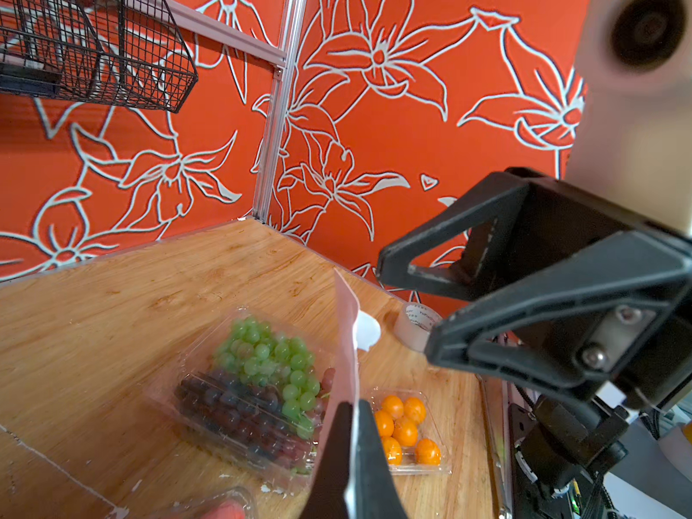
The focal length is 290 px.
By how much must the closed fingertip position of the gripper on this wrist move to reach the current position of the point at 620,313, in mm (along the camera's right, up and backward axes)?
(97, 30, -6)

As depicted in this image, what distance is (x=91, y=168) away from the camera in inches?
18.72

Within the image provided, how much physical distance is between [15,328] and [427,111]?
2.527 ft

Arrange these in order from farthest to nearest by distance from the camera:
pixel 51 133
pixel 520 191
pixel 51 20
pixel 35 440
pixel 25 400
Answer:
pixel 51 133 → pixel 51 20 → pixel 25 400 → pixel 35 440 → pixel 520 191

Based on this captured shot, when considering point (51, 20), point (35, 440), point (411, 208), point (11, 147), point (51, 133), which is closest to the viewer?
point (35, 440)

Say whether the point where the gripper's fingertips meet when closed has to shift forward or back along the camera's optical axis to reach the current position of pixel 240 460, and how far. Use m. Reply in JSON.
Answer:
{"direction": "forward", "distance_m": 0.208}

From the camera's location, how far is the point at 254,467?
30.6cm

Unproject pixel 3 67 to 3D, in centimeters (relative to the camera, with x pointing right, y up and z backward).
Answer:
(-31.9, 16.8, -26.9)

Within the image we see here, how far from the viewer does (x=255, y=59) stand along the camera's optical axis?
66.7 centimetres

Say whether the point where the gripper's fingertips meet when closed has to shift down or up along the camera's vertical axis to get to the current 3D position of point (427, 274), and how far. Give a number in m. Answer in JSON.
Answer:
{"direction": "up", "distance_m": 0.041}

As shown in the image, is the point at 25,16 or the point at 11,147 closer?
the point at 25,16

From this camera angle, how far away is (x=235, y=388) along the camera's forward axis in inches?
12.69

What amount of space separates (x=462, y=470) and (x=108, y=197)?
2.274 ft

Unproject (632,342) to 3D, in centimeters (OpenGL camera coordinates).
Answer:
(10.5, -2.8, -10.6)

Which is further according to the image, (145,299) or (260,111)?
(260,111)

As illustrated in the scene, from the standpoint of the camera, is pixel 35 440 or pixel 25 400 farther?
pixel 25 400

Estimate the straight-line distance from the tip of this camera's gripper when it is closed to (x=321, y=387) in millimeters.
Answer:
286

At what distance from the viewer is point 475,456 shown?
413 mm

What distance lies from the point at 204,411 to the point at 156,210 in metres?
0.471

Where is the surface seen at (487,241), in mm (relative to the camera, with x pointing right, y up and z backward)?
(75, 9, -152)

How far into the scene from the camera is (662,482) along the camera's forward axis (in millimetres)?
470

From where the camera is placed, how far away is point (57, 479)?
0.882 ft

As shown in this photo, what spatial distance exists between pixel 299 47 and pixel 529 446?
35.47 inches

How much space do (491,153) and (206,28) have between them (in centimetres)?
60.5

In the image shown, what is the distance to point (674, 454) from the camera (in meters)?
0.513

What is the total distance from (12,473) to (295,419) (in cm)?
24.6

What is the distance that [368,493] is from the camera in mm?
62
